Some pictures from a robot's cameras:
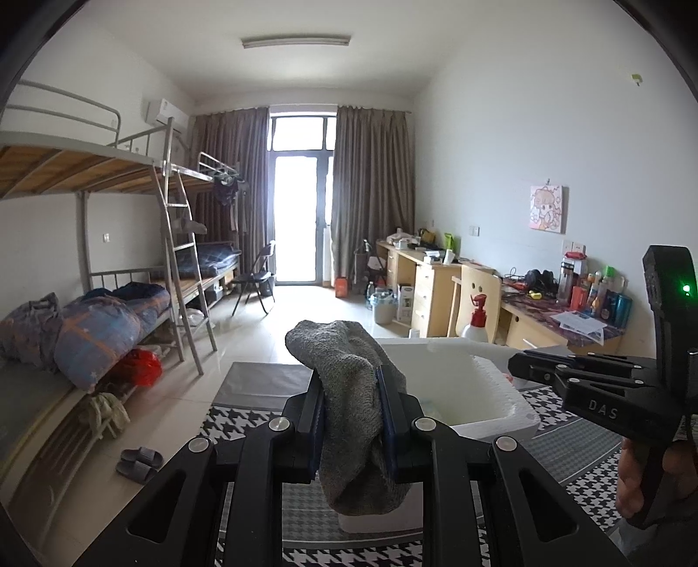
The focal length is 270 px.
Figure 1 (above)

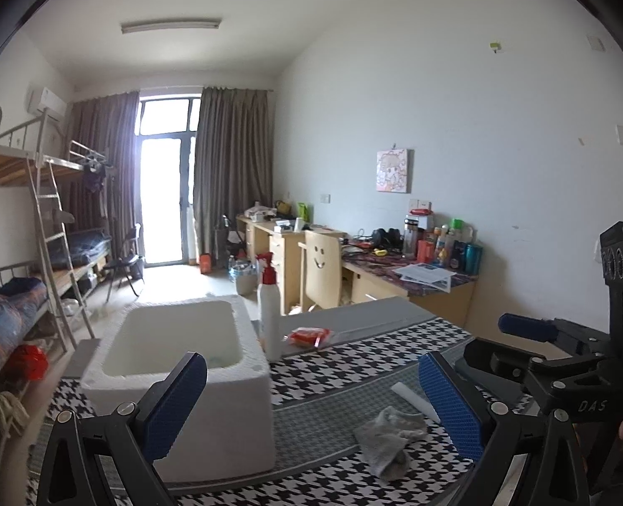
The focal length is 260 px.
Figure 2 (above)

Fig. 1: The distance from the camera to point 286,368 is 21 in.
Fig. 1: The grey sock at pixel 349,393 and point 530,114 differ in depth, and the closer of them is the grey sock at pixel 349,393.
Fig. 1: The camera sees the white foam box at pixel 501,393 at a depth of 9 in.
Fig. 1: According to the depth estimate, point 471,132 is 77 in from the camera.
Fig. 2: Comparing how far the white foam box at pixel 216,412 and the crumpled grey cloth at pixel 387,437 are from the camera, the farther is the crumpled grey cloth.
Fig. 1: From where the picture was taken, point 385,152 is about 132 in away.
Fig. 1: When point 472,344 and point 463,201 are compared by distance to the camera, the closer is point 472,344.
